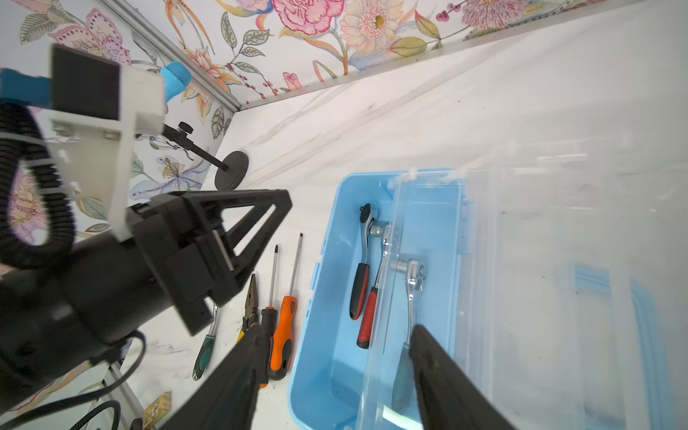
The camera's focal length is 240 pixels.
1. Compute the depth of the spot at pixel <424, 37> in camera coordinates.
17.3 inches.
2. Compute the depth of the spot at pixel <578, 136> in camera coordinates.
10.5 inches.
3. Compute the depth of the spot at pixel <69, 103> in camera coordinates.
4.6 inches.
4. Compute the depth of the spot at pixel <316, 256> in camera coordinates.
15.6 inches.
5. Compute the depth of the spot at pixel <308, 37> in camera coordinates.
20.1 inches.
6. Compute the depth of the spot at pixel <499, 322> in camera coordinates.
9.6 inches.
